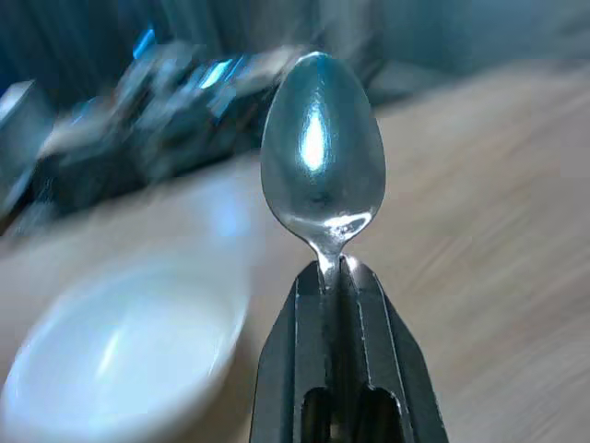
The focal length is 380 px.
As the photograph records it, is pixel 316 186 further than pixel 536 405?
No

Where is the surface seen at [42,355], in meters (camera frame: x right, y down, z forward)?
(-0.173, 0.090, 0.253)

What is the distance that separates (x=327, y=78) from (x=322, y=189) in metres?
0.037

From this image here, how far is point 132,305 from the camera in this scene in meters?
0.294

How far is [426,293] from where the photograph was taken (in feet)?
0.946

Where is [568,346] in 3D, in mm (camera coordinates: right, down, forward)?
(164, 76, 231)

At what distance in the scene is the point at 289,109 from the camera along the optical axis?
0.124m

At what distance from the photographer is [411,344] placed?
7.5 centimetres

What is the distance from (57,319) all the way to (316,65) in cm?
26.0

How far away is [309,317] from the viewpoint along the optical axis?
79 millimetres

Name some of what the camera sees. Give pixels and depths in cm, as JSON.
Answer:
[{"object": "spoon", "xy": [324, 171], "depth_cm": 11.6}, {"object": "bowl", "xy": [120, 354], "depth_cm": 27.8}]

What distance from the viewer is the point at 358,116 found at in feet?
0.400

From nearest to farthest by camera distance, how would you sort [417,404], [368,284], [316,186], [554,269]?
[417,404], [368,284], [316,186], [554,269]

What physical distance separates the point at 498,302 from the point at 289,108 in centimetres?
22.5

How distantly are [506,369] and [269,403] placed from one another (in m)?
0.213

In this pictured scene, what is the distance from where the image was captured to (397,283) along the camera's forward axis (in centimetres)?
30.2

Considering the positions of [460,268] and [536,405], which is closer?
[536,405]

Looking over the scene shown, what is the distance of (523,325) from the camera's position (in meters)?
0.249
